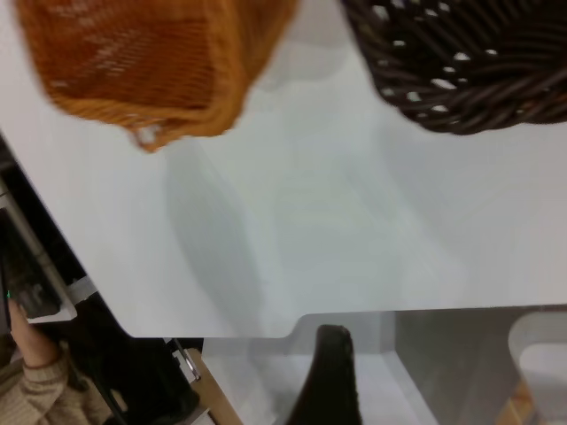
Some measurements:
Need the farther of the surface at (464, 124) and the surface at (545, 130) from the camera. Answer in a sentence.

The surface at (545, 130) is deeper.

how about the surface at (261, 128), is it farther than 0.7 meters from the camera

no

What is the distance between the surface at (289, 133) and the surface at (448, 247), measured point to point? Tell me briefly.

About 0.140 meters, straight-line.

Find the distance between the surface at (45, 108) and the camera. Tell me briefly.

About 0.676 meters.

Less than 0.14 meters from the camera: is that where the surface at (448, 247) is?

no

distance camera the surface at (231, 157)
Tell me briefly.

Roughly 0.459 meters.

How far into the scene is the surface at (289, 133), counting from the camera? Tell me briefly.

About 0.400 meters.

